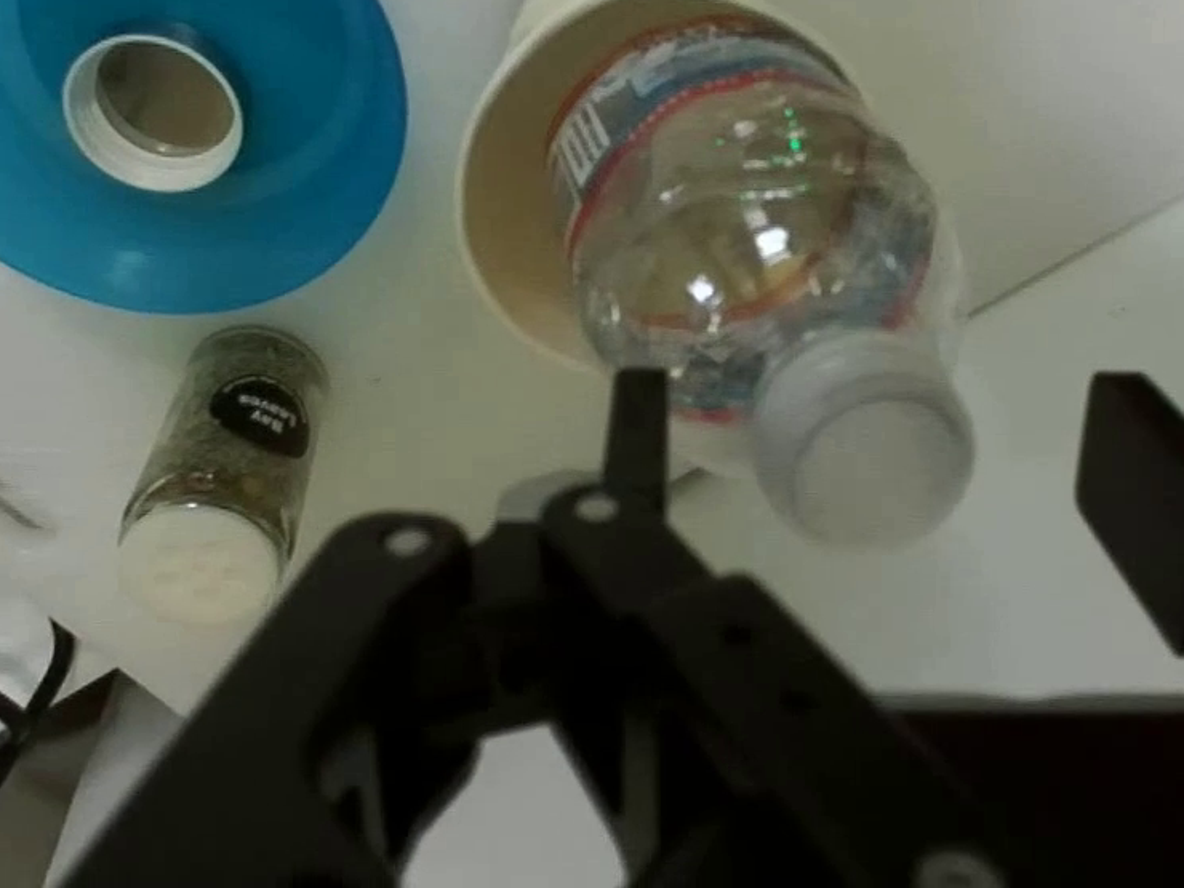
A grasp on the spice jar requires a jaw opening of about 4.1 centimeters.
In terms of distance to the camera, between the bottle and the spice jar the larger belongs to the spice jar.
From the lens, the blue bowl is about 32.2 centimeters away.
